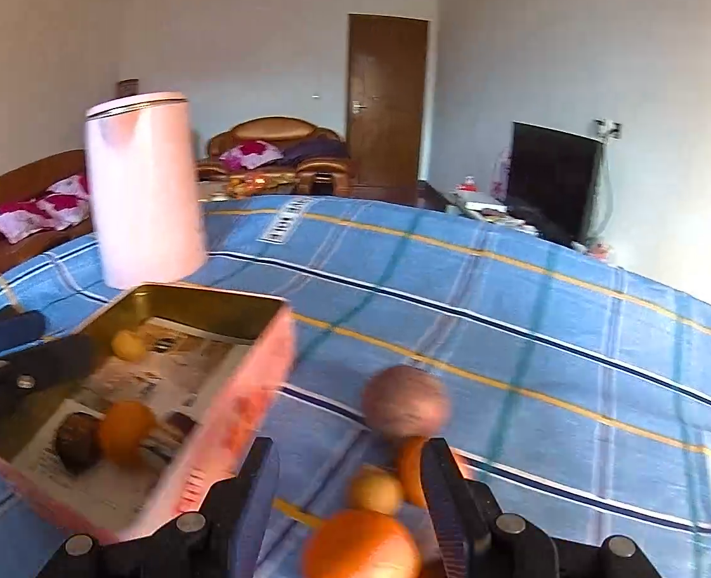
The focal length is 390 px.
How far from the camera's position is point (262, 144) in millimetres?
3416

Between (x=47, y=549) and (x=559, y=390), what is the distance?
1.179ft

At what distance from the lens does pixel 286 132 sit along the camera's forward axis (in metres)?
3.62

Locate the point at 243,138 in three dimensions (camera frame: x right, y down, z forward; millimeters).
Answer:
(-1083, -1518, 3550)

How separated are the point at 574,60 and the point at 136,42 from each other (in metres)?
4.24

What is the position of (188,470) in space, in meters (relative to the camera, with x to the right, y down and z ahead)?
(-0.075, 0.079, 0.149)

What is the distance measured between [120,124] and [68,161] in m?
3.18

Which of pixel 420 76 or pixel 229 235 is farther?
pixel 420 76

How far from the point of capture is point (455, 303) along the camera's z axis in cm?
36.0

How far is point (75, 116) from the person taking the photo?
9.077 feet

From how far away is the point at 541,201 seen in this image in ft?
5.56

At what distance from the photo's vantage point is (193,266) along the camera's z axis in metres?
0.43

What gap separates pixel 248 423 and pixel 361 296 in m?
0.19

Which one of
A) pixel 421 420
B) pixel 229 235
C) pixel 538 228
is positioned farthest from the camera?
pixel 538 228

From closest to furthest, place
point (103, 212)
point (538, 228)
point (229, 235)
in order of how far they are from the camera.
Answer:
point (103, 212)
point (229, 235)
point (538, 228)

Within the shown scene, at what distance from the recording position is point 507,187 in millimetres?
2078

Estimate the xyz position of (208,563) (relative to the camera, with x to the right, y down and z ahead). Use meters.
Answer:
(-0.029, 0.053, 0.059)

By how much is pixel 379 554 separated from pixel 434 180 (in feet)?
13.95

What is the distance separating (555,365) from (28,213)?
8.391ft

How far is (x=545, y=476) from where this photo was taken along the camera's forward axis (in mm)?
193

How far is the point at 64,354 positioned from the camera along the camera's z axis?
0.12m

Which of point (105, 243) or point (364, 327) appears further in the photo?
point (105, 243)

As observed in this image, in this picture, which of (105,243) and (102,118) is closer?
(102,118)
